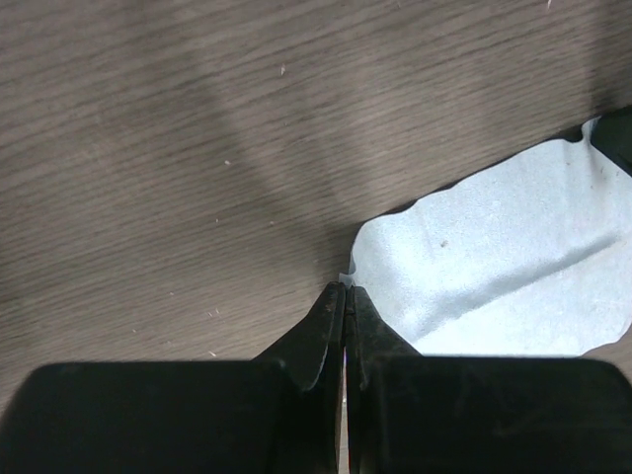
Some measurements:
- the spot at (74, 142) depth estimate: 12.6 centimeters
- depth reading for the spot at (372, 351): 8.4 centimeters
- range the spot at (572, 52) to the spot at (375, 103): 6.4 centimeters
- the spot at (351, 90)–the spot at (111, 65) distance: 6.5 centimeters
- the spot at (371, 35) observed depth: 11.8 centimeters
